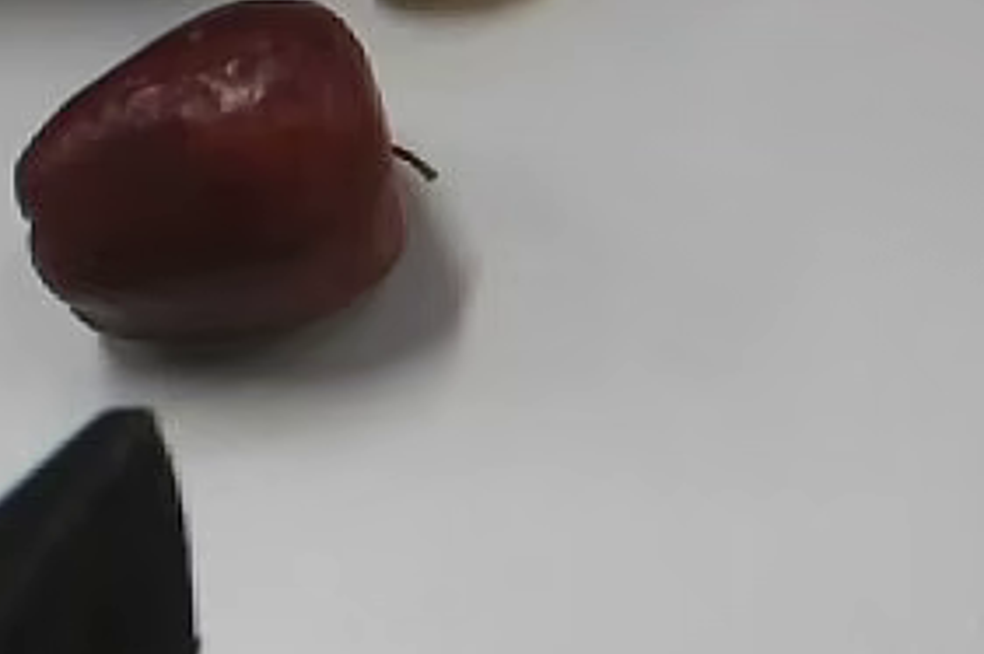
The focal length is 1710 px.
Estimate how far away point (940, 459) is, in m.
0.375
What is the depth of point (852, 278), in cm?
40.4
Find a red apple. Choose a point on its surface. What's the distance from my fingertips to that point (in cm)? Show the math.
Where the fingertips would meet: at (621, 548), depth ≈ 12.1 cm
Red apple: at (204, 197), depth ≈ 34.8 cm
Ahead = object depth - fingertip depth = 34.8 - 12.1 = 22.7 cm
Right of the fingertips ≈ -8.7 cm
Down from the fingertips ≈ -2.4 cm
Total distance = √(ahead² + right² + down²) = √(22.7² + (-8.7)² + (-2.4)²) = 24.4 cm
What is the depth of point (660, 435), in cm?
37.8
